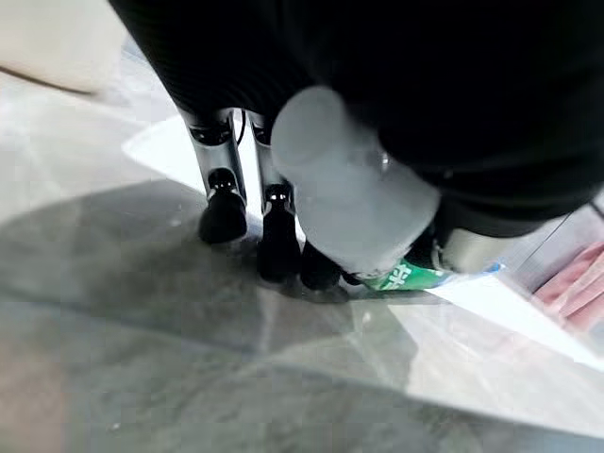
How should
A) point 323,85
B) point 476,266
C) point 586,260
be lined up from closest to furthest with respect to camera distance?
point 323,85 → point 476,266 → point 586,260

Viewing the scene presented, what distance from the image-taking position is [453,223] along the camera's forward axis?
9.0cm

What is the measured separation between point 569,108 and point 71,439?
12.0 centimetres

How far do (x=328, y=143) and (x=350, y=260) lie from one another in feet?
0.142

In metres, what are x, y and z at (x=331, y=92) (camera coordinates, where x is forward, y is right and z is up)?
(0.063, 0.005, 0.034)

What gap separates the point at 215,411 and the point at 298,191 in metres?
0.073

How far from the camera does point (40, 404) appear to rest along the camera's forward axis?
0.071 m

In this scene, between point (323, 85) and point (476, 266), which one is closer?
point (323, 85)

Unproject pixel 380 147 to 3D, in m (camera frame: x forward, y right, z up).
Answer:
(0.068, 0.017, 0.023)

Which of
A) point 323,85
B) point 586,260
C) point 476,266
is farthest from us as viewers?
point 586,260

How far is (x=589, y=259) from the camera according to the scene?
0.722 meters

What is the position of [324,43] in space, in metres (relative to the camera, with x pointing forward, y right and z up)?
(0.051, 0.003, 0.036)

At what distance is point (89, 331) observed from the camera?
3.50 inches

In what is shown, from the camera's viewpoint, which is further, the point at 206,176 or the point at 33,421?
the point at 206,176

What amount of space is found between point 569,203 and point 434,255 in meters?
0.058

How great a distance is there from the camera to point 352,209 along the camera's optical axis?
0.085 metres

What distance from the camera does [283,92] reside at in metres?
0.077

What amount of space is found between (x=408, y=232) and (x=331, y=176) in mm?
30

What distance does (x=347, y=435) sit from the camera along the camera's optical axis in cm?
10.8

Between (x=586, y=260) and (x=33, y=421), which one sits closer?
(x=33, y=421)

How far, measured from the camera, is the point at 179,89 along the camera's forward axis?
0.087 metres

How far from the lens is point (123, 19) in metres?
0.063

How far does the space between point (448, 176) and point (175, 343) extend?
98 mm
